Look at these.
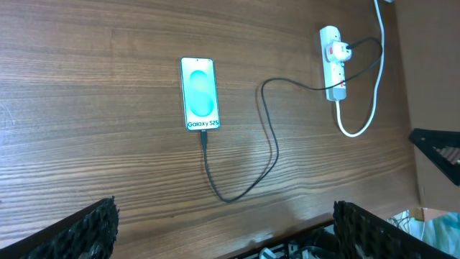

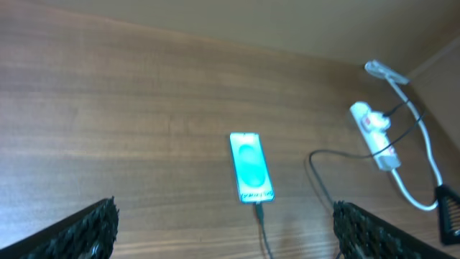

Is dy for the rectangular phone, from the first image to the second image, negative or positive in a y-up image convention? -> negative
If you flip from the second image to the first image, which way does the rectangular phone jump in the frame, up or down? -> up
